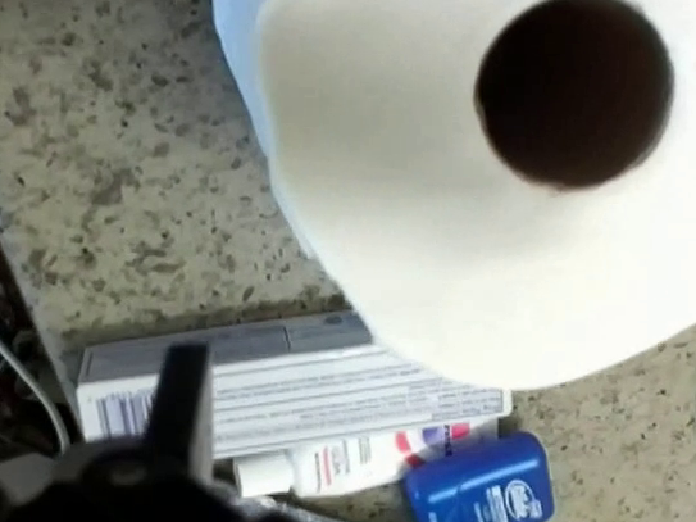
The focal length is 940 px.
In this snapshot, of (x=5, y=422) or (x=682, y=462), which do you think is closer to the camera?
(x=682, y=462)

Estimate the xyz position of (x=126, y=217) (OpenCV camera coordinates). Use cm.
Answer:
(-7.5, -1.5, 31.3)

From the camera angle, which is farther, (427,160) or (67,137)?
(67,137)

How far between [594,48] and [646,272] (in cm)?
5.2

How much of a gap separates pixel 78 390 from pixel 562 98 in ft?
0.58

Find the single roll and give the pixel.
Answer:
(381, 194)

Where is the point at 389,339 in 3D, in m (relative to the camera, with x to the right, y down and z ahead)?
(0.009, 0.018, 0.214)

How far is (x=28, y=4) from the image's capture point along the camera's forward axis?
28.5cm

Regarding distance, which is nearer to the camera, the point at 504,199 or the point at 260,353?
the point at 504,199

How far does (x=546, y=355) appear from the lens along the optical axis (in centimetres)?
22.3

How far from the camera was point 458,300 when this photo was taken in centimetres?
21.4

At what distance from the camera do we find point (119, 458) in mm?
114

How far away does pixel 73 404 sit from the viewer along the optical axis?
0.34 meters

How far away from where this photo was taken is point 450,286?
21.2cm

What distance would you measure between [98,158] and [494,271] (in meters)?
0.15

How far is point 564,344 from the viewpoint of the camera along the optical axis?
223mm

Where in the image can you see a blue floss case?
(478,494)

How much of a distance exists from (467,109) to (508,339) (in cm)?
5.5

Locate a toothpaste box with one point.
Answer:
(291, 386)

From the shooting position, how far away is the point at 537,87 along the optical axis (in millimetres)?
221
